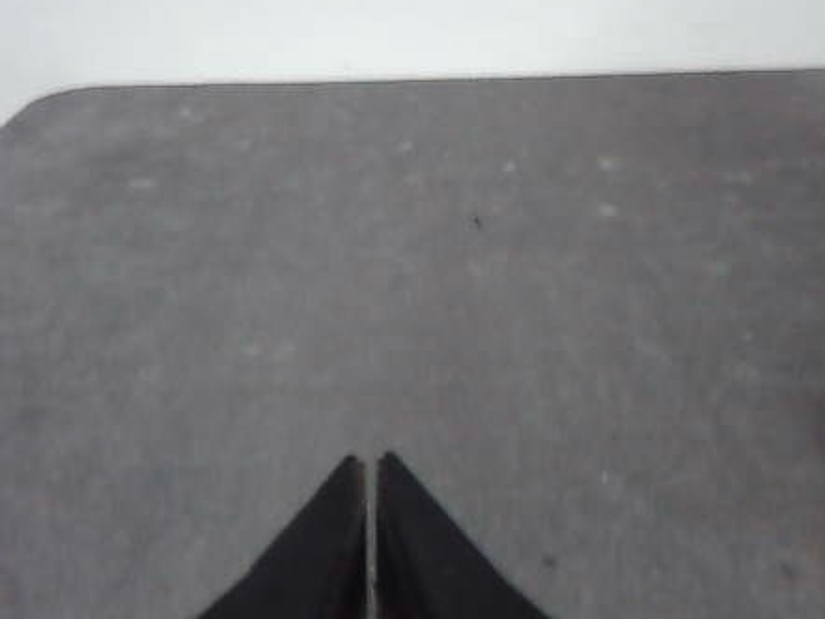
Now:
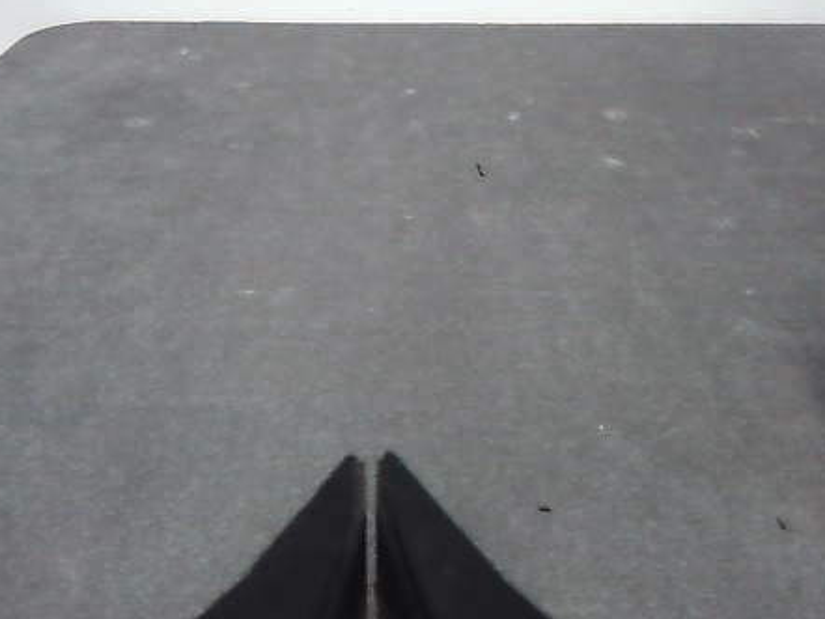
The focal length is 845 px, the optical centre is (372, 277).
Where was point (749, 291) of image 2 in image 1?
[747, 336]
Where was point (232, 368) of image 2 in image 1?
[236, 426]
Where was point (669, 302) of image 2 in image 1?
[667, 349]
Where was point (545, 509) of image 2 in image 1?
[550, 563]
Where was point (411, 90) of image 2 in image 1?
[408, 145]
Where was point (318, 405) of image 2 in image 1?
[322, 461]
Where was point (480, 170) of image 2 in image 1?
[478, 222]
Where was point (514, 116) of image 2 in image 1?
[509, 168]
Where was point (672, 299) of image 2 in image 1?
[671, 345]
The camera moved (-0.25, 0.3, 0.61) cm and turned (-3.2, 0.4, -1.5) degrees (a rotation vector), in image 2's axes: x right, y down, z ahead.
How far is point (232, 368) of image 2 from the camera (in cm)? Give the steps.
Match in image 1: (236, 426)
Lens distortion: small
Corrected for the turn = (236, 426) rotated by (3.2, -0.4, 1.5) degrees = (228, 374)
Disparity in y = 374 - 368 = 6 px, too small to triangulate
Depth ≈ 32.5 cm
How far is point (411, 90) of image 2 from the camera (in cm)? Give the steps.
Match in image 1: (408, 145)
Lens distortion: small
Corrected for the turn = (408, 145) rotated by (3.2, -0.4, 1.5) degrees = (407, 97)
Disparity in y = 97 - 90 = 7 px, too small to triangulate
Depth ≈ 57.2 cm
